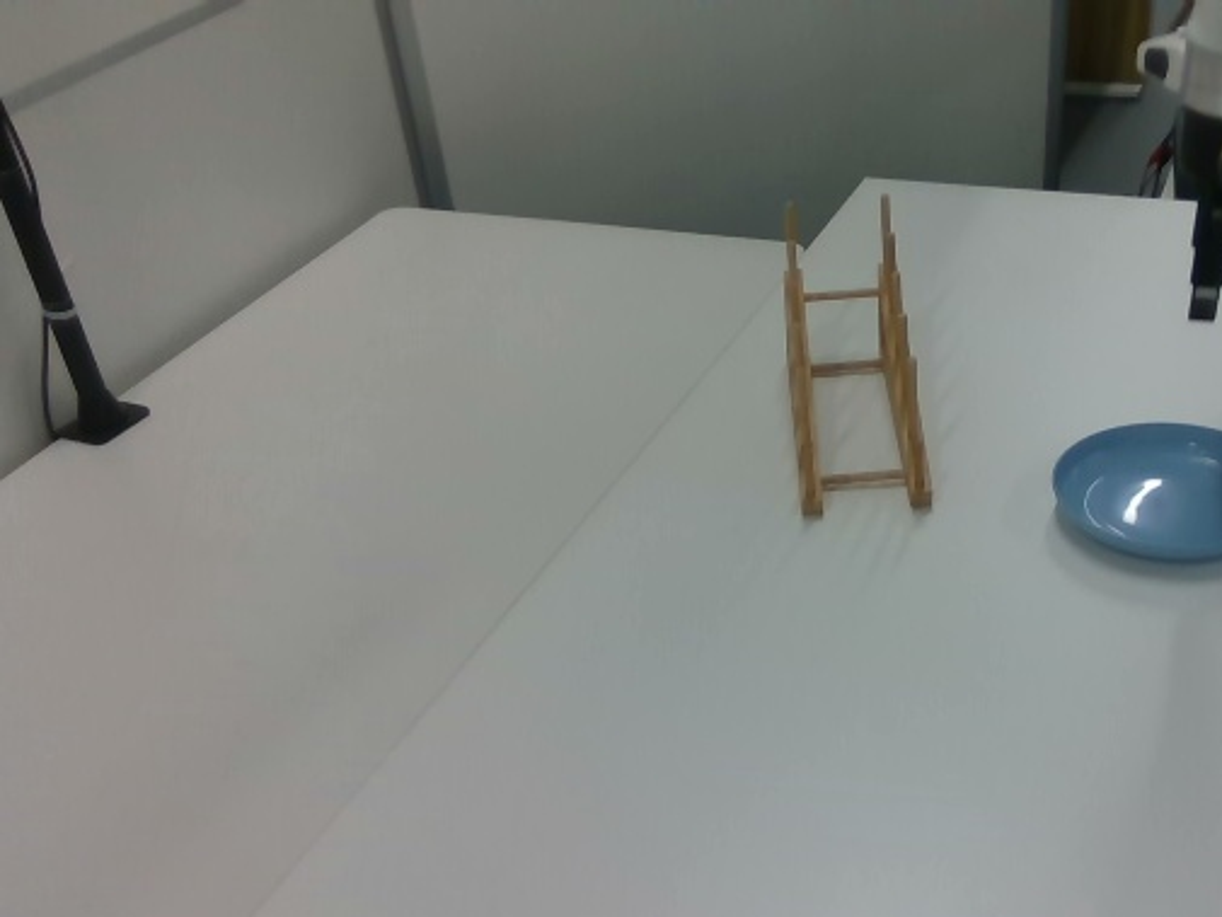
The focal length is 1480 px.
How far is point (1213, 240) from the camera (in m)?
1.16
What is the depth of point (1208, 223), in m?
1.15
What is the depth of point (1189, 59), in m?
1.12
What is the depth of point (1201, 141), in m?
1.15
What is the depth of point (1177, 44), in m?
1.14
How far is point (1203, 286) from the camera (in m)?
1.20
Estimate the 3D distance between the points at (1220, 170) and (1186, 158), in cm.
3.1
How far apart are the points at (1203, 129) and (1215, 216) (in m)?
0.07
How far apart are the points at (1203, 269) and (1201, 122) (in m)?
0.11
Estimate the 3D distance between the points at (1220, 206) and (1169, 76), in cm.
10.9
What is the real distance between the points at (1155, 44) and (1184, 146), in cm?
8.2
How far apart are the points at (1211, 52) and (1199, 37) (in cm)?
1.5
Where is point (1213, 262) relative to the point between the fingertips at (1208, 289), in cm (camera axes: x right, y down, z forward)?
1.3, -2.9, 3.0
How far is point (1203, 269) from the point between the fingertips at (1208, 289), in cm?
8.8
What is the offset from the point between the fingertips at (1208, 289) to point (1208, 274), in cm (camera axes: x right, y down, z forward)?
-2.5, 0.5, -8.5
